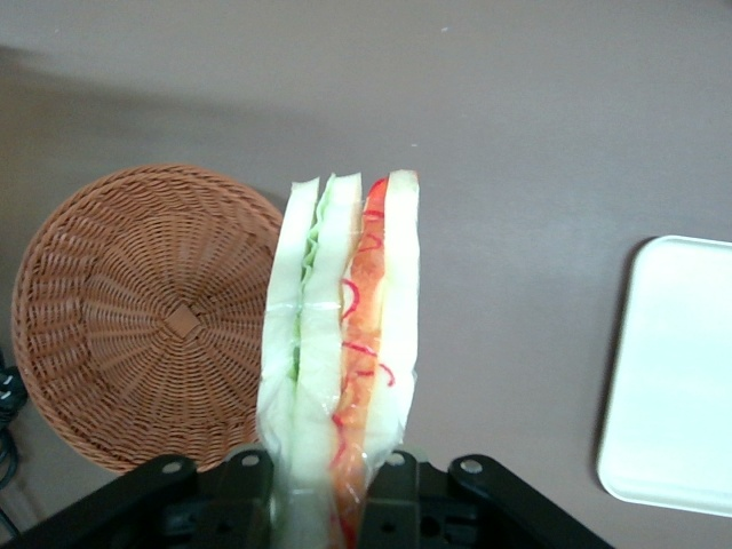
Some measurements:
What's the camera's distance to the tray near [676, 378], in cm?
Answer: 43.3 centimeters
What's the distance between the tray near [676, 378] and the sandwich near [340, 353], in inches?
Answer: 17.5 inches
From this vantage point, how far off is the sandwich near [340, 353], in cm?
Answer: 12.4 centimeters
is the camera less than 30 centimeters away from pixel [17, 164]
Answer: No
